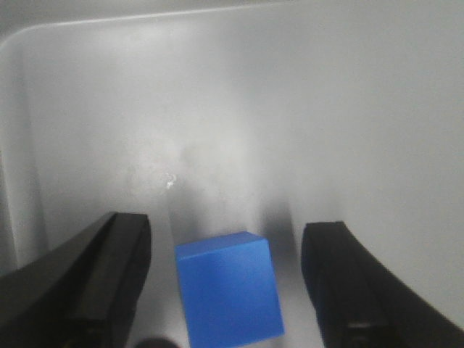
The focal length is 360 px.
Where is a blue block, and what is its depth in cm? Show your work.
Pixel: (226, 271)
Opposite edges: (183, 299), (275, 282)
Span in the image = sqrt((275 - 183)**2 + (299 - 282)**2) = 94 px
Actual span ~ 3.5 cm
Depth = focal length * actual span / span in the image = 360 * 3.5 / 94 = 13.4 cm
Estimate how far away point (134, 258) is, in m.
0.097
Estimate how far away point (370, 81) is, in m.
0.187
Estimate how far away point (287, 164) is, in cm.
16.9
